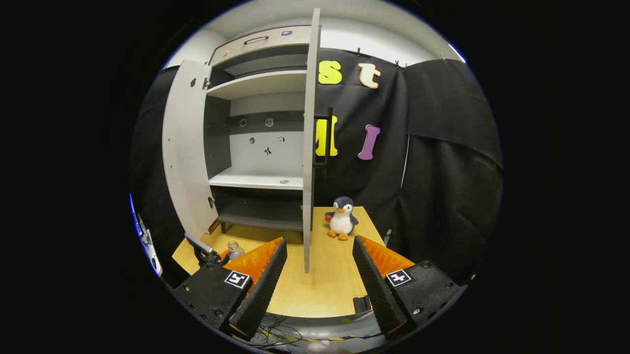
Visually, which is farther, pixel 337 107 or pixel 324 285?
pixel 337 107

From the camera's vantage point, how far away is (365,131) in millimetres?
980

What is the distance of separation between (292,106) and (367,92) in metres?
0.585

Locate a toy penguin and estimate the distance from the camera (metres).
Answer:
(342, 218), 0.718 metres

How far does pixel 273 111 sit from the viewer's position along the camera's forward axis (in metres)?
0.663

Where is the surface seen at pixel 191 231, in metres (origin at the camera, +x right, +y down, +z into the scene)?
(-0.518, 0.242, 0.451)

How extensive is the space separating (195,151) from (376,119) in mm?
1084

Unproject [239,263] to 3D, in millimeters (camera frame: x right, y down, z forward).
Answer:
(-57, 72, 90)

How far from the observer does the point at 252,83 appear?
1.434 feet

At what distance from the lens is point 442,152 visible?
0.731 meters

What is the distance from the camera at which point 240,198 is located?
82.3cm

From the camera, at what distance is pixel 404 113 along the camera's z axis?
3.092 feet

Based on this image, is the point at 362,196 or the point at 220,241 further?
the point at 362,196

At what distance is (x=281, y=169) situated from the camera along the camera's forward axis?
0.749 metres

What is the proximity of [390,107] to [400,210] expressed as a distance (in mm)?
985

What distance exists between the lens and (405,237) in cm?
112.5

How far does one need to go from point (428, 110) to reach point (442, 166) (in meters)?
0.451

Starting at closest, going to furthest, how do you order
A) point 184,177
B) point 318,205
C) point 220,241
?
point 184,177 < point 220,241 < point 318,205
